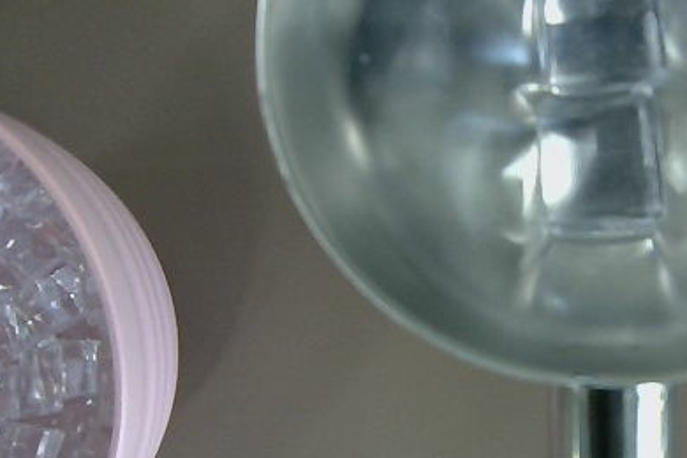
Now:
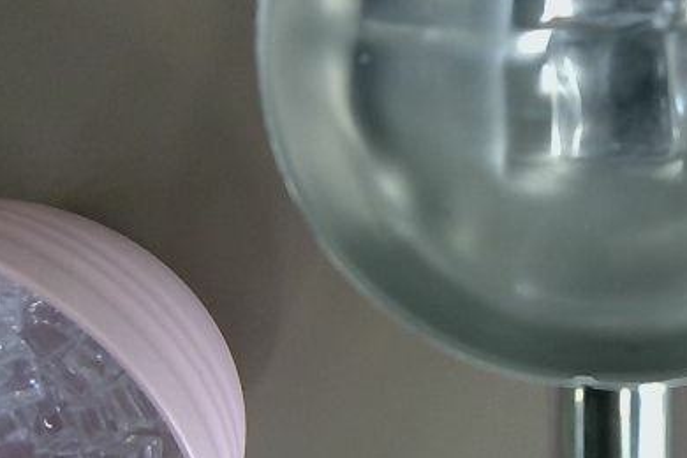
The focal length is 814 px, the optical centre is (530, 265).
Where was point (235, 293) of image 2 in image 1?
[196, 298]
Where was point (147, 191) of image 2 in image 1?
[144, 176]
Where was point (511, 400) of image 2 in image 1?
out of view
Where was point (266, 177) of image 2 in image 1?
[269, 181]
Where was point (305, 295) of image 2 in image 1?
[269, 310]
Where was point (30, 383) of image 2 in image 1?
out of view
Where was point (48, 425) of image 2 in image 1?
out of view
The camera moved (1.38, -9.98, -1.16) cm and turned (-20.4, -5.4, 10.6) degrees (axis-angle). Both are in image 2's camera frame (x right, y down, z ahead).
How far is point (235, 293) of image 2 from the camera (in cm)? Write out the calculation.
Same point in image 1: (196, 298)
Lens distortion: small
Corrected for the turn = (196, 298) rotated by (20.4, 5.4, -10.6) degrees = (257, 61)
Disparity in y = 61 - 293 = -232 px
Pixels from centre = 61 - 265 = -204 px
Depth = (focal length · move down - pixels from centre · move ahead) / disparity = (814 · (-9.98) - (-204) · (-1.16)) / (-232) = (-8123.72 - 236.64) / (-232) = -8360.36 / (-232) = 36.0 cm
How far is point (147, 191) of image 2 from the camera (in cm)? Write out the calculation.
Same point in image 1: (144, 176)
Lens distortion: small
Corrected for the turn = (144, 176) rotated by (20.4, 5.4, -10.6) degrees = (167, -57)
Disparity in y = -57 - 191 = -248 px
Pixels from centre = -57 - 265 = -322 px
Depth = (focal length · move down - pixels from centre · move ahead) / disparity = (814 · (-9.98) - (-322) · (-1.16)) / (-248) = (-8123.72 - 373.52) / (-248) = -8497.24 / (-248) = 34.3 cm
